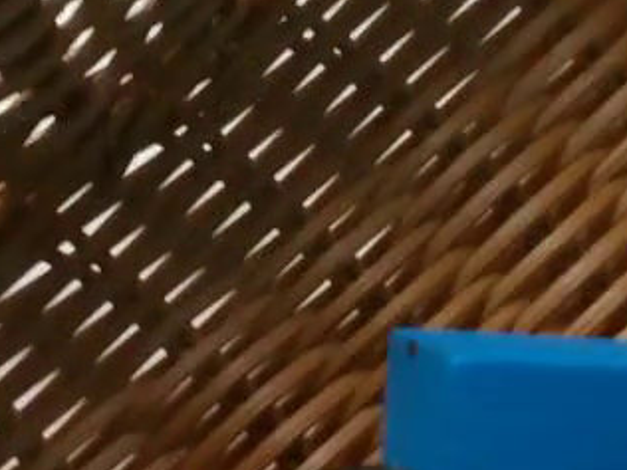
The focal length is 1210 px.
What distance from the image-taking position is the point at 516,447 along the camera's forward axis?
109 millimetres

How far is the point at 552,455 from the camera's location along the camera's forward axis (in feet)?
0.36

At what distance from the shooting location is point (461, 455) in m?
0.11

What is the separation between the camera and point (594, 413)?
0.11 m
